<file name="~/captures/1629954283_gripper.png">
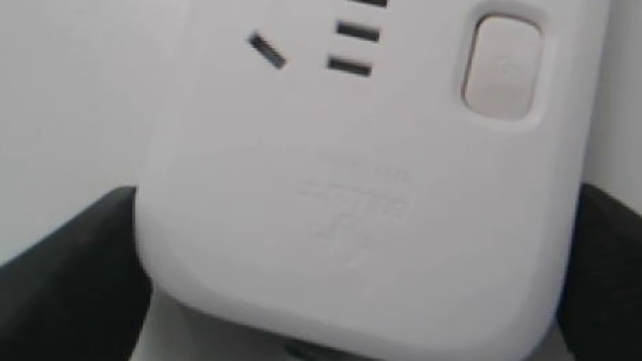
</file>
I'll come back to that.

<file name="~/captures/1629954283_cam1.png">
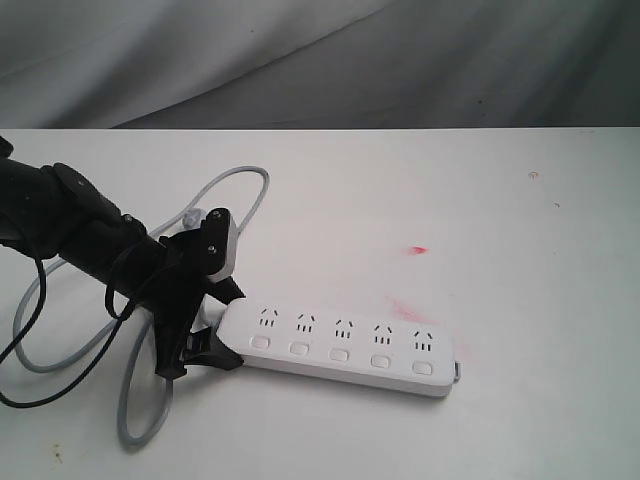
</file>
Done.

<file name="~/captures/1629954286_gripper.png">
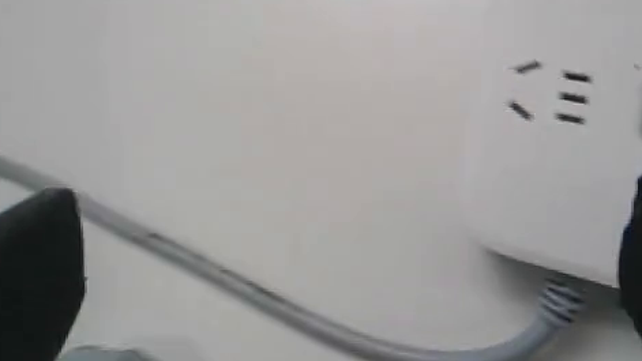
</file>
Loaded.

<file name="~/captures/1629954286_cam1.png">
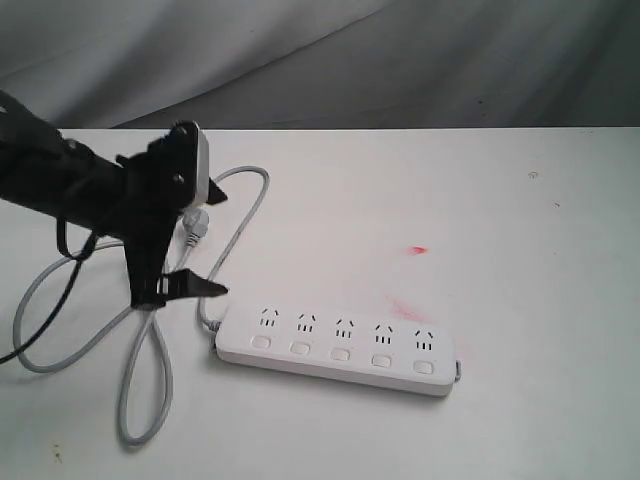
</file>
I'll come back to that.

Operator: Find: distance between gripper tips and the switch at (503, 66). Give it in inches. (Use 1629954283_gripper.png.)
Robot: Around 1.7in, I'd say.
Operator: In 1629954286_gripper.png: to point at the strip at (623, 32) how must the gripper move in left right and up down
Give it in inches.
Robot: Translate 3.2in right and 0.6in up.
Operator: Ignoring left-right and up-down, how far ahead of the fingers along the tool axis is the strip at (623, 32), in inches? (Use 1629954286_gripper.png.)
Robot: About 3.6in.
